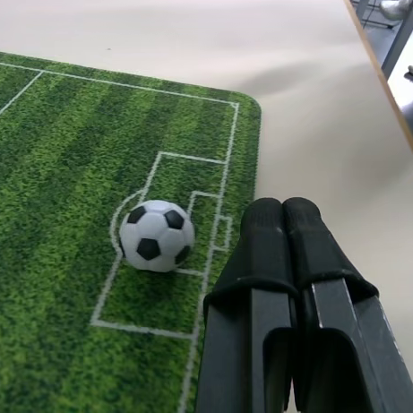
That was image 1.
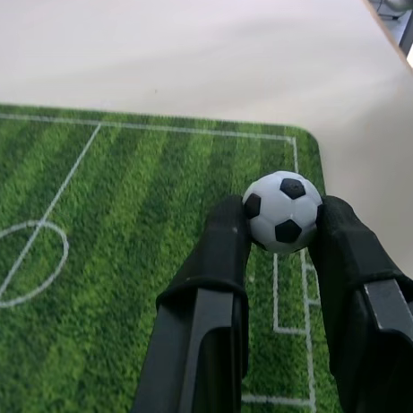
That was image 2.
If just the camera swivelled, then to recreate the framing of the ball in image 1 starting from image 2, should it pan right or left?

right

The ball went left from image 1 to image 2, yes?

no

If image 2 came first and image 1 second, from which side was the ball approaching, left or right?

right

